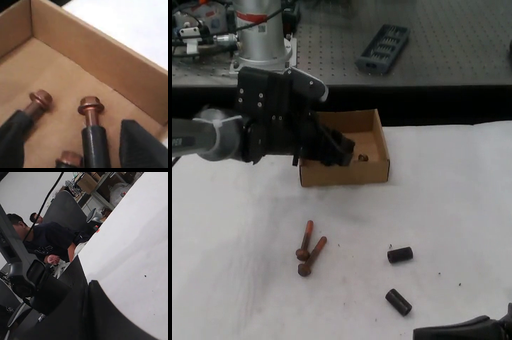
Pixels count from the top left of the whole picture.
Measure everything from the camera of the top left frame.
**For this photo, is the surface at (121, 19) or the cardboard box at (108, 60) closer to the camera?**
the cardboard box at (108, 60)

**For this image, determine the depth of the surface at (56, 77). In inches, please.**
approximately 9 inches

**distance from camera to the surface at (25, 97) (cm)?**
approximately 20 centimeters

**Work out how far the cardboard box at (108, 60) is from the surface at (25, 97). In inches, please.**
approximately 3 inches

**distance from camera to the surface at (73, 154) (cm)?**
approximately 17 centimeters

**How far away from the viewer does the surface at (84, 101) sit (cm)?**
approximately 19 centimeters

